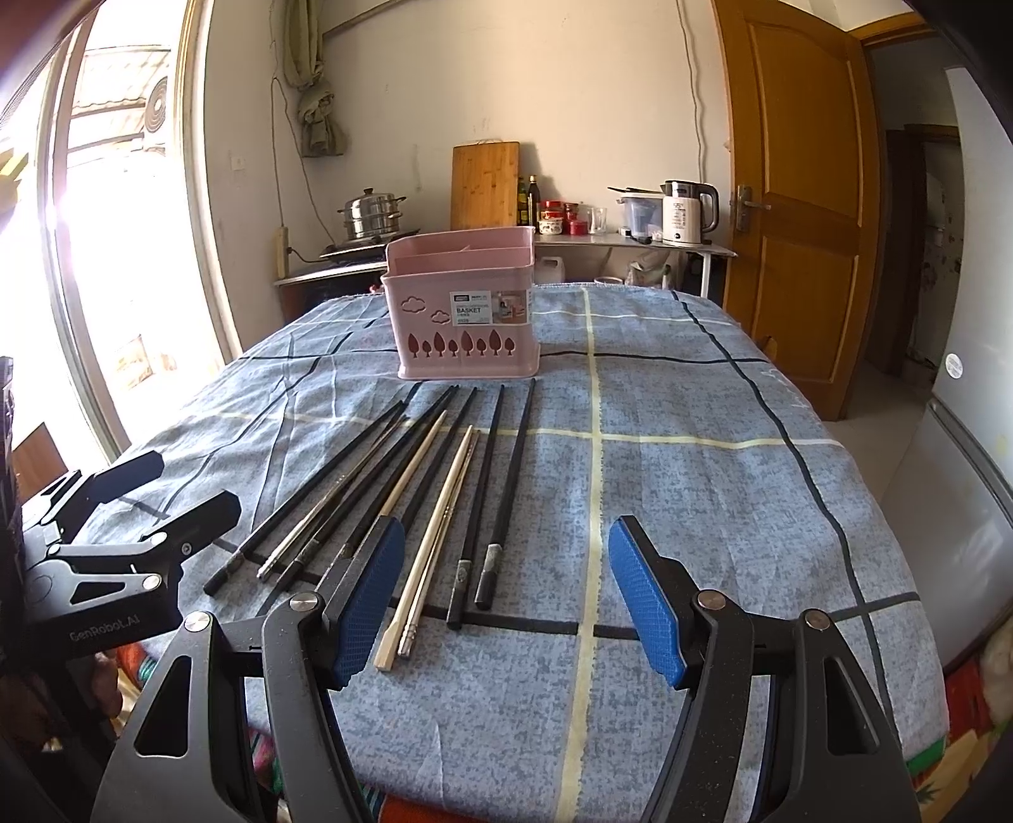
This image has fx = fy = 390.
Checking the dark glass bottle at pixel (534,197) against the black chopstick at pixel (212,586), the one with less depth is the black chopstick.
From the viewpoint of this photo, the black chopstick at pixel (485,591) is 0.178 metres away.
